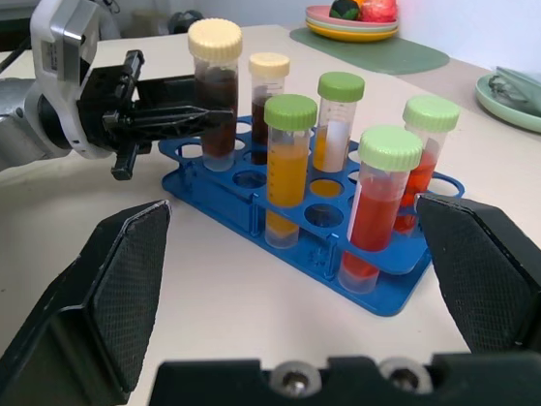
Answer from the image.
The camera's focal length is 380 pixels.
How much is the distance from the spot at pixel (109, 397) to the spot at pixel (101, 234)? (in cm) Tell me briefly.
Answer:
Best guess: 3.1 cm.
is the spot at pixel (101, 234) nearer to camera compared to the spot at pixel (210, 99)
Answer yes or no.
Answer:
yes
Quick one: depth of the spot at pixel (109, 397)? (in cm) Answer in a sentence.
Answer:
Its depth is about 7.0 cm.
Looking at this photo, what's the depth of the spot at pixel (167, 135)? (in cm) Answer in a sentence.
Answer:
I'd estimate 28.0 cm.
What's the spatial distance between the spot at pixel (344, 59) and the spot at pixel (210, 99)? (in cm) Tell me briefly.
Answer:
Roughly 53.3 cm.
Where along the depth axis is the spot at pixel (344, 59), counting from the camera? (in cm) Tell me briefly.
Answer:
Approximately 74.0 cm.
